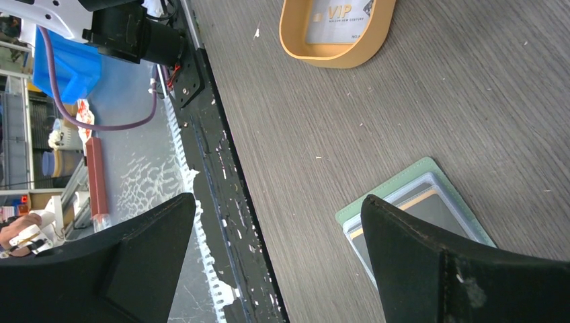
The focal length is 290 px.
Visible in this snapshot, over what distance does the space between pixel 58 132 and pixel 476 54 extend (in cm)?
377.1

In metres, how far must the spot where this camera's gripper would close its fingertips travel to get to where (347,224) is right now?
0.14

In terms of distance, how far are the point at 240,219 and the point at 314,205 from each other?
0.12 meters

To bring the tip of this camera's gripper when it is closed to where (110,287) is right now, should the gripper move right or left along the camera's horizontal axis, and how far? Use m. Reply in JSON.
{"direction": "left", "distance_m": 0.043}

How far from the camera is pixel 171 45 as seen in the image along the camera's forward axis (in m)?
0.46

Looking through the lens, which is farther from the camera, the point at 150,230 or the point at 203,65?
the point at 203,65

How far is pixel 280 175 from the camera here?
34.6 centimetres

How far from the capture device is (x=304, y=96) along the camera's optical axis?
1.067 feet

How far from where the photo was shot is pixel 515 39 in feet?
0.67

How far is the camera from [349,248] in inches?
11.24

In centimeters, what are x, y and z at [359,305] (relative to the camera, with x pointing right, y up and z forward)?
(7.5, -13.4, 27.7)

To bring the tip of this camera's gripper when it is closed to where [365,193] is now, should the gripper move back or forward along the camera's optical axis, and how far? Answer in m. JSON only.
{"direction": "forward", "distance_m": 0.127}

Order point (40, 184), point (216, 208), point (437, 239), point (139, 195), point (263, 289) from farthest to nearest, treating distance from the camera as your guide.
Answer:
point (40, 184) → point (139, 195) → point (216, 208) → point (263, 289) → point (437, 239)

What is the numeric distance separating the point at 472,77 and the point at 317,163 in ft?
0.51

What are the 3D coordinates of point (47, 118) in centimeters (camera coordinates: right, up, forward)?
(-286.4, 56.7, 351.7)

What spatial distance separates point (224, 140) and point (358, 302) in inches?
10.44

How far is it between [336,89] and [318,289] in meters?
0.21

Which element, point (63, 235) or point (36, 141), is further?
point (36, 141)

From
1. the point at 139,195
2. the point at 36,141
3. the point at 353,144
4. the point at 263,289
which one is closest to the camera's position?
the point at 353,144

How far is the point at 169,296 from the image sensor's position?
0.12m

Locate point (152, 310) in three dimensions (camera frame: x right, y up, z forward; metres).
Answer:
(-0.046, -0.052, 0.102)

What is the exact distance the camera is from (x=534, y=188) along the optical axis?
196mm

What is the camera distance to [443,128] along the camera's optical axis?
233 mm

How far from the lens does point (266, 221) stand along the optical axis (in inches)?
14.17

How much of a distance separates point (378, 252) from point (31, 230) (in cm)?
106.8

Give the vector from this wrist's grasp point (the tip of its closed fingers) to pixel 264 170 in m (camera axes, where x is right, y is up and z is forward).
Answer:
(-0.018, 0.011, 0.215)

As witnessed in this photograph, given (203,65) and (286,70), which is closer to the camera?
(286,70)
